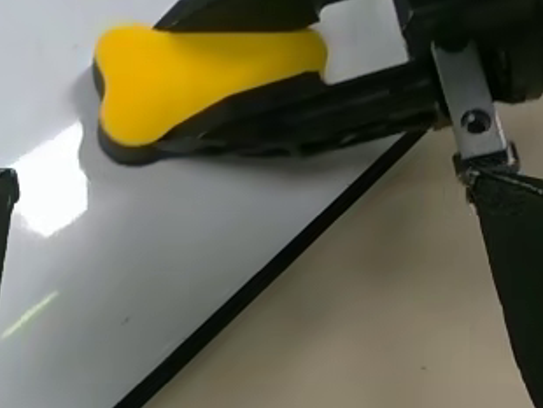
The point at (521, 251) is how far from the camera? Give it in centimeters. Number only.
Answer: 9.7
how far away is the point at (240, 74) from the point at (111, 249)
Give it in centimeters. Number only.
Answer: 6.2
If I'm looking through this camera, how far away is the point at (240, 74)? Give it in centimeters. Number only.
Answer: 19.6
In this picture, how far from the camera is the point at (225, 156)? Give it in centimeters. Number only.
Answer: 21.2
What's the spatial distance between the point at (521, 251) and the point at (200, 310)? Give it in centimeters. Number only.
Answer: 11.8
